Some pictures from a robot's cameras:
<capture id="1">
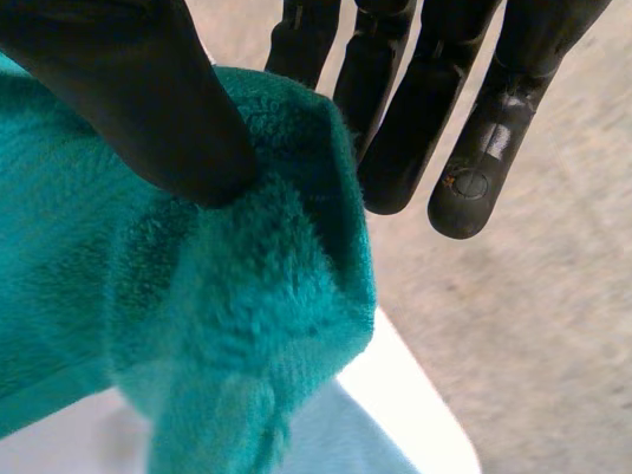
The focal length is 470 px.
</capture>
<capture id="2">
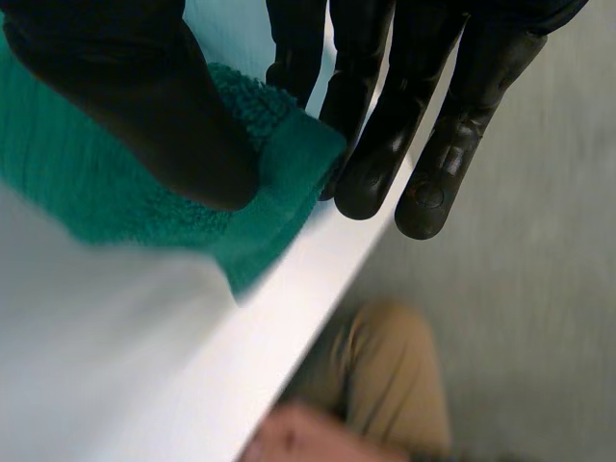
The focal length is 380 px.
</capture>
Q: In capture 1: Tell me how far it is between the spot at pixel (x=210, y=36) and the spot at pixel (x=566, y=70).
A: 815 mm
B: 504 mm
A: B
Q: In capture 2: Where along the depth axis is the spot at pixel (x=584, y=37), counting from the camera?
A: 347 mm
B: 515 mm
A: B
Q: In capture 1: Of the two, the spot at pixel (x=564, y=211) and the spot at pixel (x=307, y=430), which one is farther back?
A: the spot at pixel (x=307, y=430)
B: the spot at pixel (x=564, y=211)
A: B
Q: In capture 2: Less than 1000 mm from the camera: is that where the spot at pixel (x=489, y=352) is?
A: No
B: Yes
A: B
